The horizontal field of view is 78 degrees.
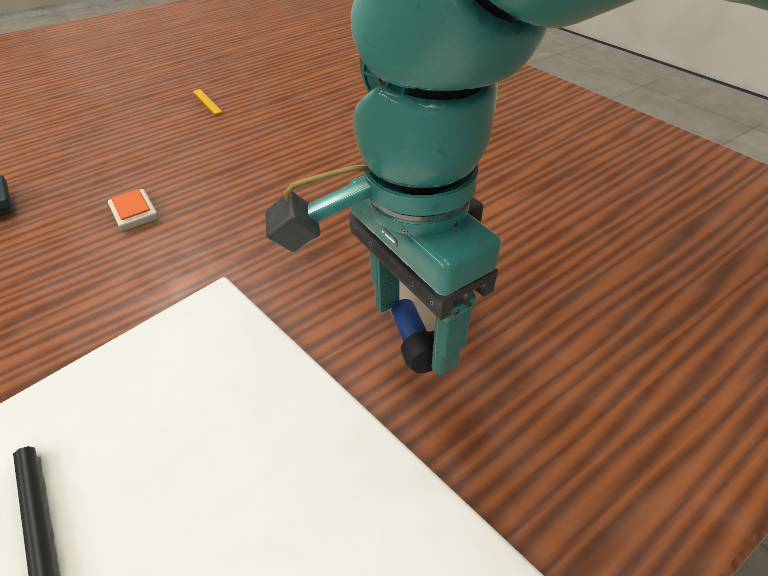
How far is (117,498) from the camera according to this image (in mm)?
373

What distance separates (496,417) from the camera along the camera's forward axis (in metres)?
0.427

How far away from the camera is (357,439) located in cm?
40.2

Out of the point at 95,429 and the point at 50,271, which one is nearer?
the point at 95,429

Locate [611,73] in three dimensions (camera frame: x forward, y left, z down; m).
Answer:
(2.736, -1.313, -1.238)

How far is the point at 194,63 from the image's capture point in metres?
1.032

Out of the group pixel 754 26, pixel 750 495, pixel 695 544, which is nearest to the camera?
pixel 695 544

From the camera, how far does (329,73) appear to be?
3.205 feet

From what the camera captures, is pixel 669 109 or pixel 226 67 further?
pixel 669 109

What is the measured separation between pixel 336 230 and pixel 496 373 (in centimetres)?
28.2

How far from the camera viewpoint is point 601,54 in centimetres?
293.9

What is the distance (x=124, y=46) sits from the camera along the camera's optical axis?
1116 millimetres

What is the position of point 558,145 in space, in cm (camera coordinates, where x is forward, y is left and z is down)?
(75.5, -27.8, -22.7)

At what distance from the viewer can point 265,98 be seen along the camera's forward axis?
0.901 m

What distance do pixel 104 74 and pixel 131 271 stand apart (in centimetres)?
67.1

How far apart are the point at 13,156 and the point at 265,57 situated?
0.528 m

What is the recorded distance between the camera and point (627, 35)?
294.8 centimetres

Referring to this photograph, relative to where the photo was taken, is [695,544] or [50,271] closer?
[695,544]

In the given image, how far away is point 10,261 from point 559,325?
2.167ft

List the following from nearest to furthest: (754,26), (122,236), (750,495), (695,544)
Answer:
(695,544) < (750,495) < (122,236) < (754,26)

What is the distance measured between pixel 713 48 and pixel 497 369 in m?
3.057

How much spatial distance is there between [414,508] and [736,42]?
317.1cm

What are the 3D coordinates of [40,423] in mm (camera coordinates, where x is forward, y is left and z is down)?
(420, 304, 120)
